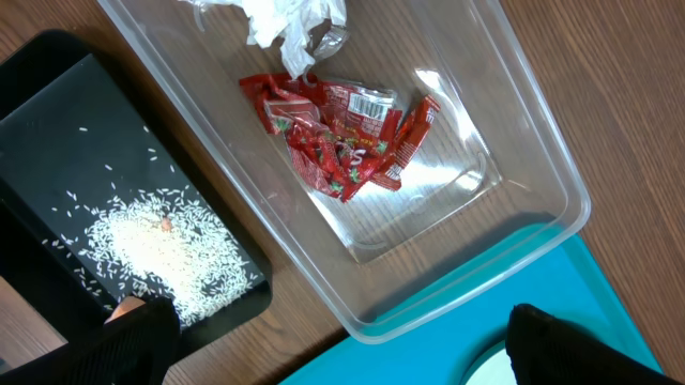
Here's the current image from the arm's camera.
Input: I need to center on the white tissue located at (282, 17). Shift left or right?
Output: The white tissue located at (282, 17)? left.
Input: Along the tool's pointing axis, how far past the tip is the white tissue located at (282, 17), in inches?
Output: About 7.6 in, forward only.
